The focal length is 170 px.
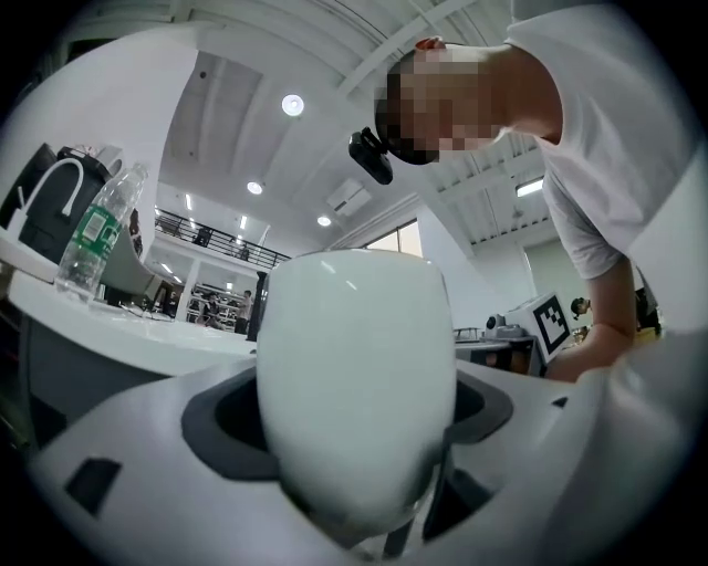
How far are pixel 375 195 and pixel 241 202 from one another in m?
5.344

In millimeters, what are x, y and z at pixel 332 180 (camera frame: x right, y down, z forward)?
(-742, -3416, 5164)

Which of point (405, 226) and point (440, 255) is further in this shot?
point (405, 226)

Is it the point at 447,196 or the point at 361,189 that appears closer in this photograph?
the point at 447,196

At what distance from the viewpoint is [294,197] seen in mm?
5834

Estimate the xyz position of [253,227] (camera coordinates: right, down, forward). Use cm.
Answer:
(-445.8, -239.0, 659.0)

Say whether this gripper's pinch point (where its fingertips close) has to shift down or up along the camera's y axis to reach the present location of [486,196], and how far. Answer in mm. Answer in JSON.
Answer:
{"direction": "up", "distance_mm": 1400}

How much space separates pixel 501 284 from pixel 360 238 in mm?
5389

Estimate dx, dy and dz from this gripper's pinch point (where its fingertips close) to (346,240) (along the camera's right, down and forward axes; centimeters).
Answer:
(-33.3, -182.3, 705.5)

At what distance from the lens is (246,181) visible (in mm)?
4942

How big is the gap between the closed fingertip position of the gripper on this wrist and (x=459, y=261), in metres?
4.373

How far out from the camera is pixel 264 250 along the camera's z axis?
6.130 metres

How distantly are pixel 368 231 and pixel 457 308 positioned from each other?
4493 mm

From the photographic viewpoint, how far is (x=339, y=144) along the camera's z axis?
12.903 feet

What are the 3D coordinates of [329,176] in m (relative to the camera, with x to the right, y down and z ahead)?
(-0.837, -3.493, 5.007)

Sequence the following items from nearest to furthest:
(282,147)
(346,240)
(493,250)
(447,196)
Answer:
(447,196) < (493,250) < (282,147) < (346,240)

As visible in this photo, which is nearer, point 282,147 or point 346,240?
point 282,147

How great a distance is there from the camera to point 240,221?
6208 millimetres

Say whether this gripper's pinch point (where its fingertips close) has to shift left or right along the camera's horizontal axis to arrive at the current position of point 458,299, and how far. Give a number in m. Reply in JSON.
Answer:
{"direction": "right", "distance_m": 2.409}

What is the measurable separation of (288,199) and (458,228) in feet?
19.649

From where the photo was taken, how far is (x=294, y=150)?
163.81 inches

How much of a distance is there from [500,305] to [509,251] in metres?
1.158

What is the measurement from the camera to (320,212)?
6.473 m

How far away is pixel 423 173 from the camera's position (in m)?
1.902

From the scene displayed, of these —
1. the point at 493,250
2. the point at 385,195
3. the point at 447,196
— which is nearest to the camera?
the point at 447,196

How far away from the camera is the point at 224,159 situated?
13.083 feet

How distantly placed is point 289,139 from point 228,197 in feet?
11.524
